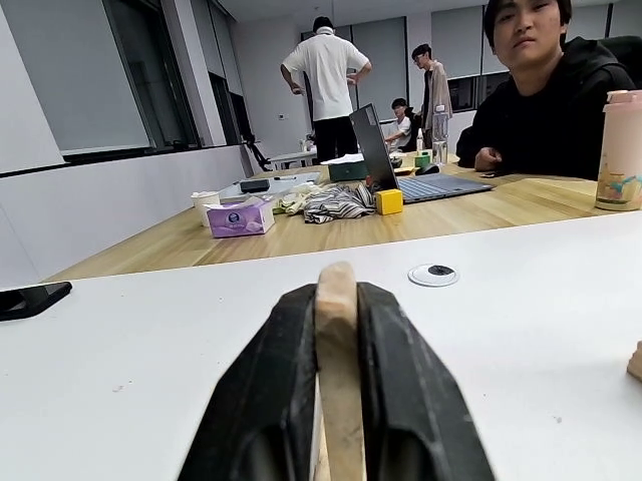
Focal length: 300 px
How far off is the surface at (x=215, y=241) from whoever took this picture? 569 millimeters
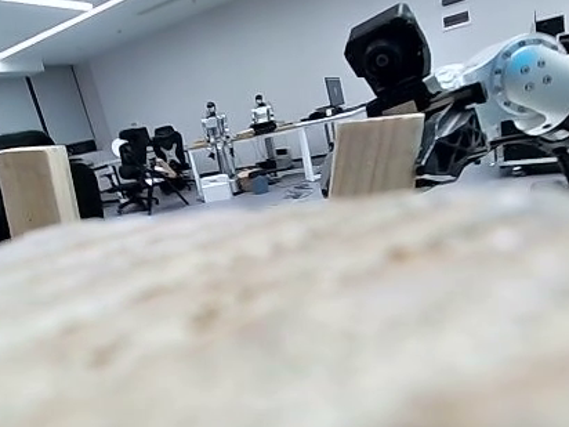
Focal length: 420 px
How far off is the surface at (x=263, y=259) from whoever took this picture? 56 millimeters
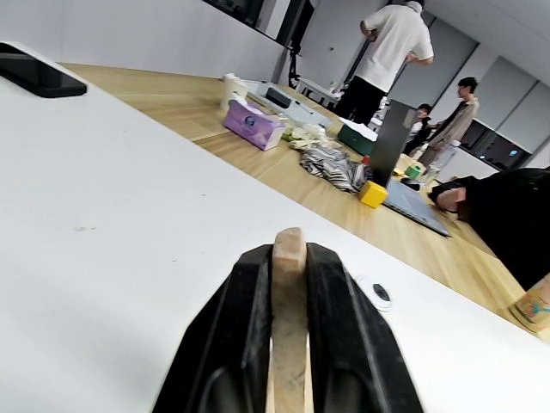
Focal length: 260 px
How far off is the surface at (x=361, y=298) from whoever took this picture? 67 millimeters
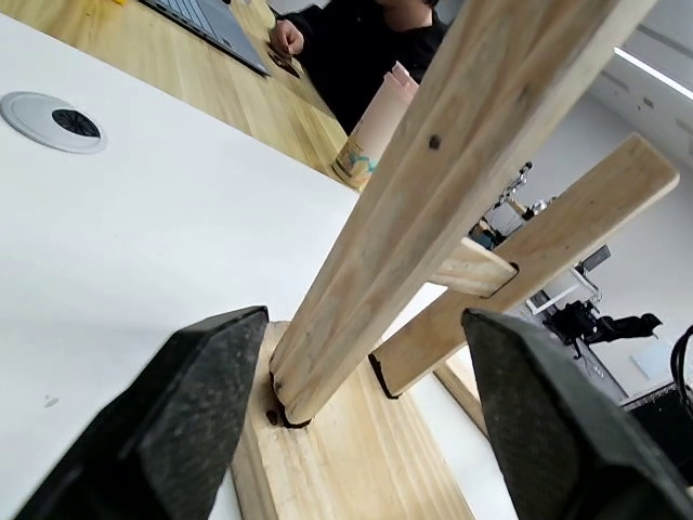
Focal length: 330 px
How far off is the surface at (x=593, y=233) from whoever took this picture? 182 millimeters
